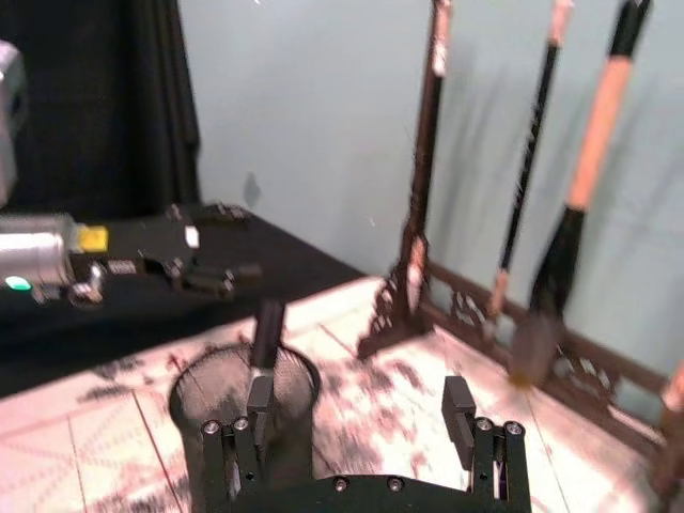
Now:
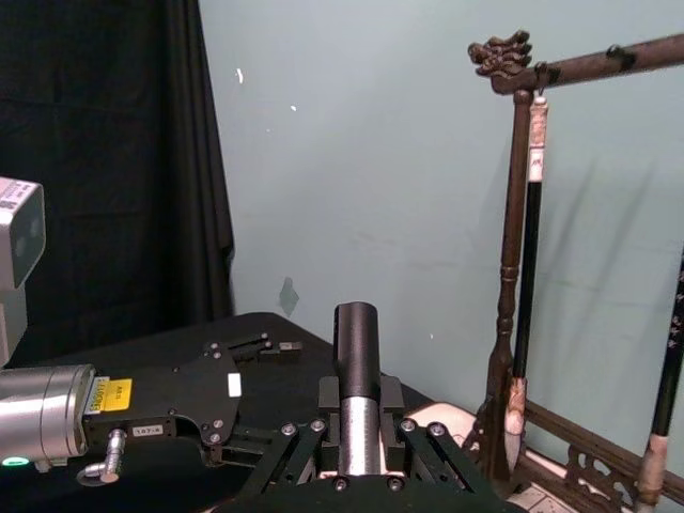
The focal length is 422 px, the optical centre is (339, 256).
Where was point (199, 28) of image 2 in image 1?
out of view
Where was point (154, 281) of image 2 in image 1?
[122, 173]
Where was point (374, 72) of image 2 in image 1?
out of view
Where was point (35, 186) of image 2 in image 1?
[16, 52]
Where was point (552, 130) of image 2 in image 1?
[477, 34]
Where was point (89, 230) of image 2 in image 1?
[52, 117]
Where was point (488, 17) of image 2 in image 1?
out of view
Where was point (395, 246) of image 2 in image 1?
[345, 140]
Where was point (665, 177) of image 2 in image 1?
[555, 81]
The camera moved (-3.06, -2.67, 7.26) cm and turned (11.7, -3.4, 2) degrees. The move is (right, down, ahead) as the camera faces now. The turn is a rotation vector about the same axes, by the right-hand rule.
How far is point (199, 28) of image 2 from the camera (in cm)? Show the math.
In image 1: out of view, so can't triangulate
Depth ≈ 85.8 cm
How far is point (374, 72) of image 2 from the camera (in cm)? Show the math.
In image 1: out of view, so can't triangulate
Depth ≈ 52.3 cm
